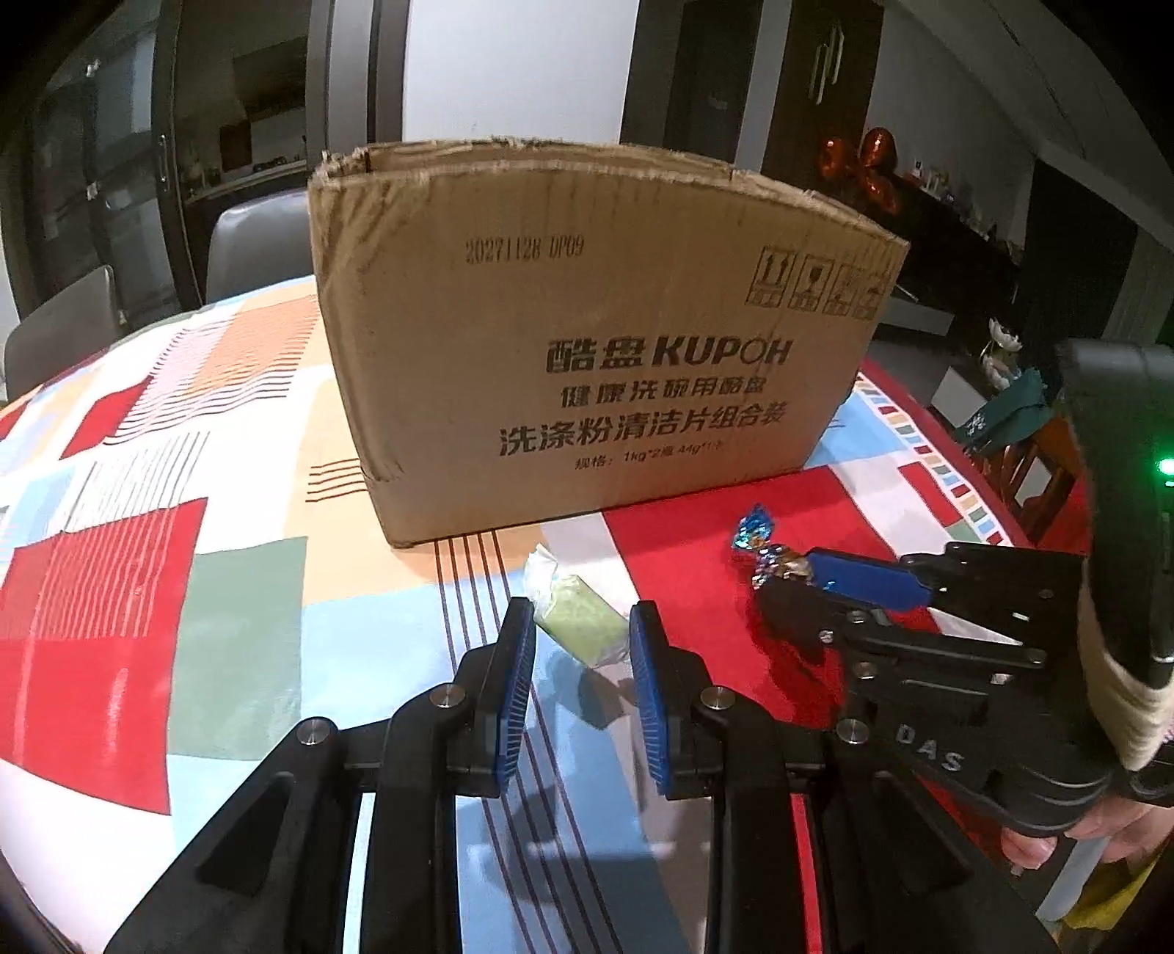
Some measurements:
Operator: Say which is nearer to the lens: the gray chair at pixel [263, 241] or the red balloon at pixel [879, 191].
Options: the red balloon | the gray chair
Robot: the gray chair
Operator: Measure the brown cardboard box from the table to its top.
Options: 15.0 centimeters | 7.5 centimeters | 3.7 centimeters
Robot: 15.0 centimeters
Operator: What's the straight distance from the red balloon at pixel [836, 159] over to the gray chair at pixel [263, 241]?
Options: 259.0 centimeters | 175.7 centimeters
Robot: 259.0 centimeters
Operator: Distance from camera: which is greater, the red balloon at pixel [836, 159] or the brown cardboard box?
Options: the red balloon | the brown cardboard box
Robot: the red balloon
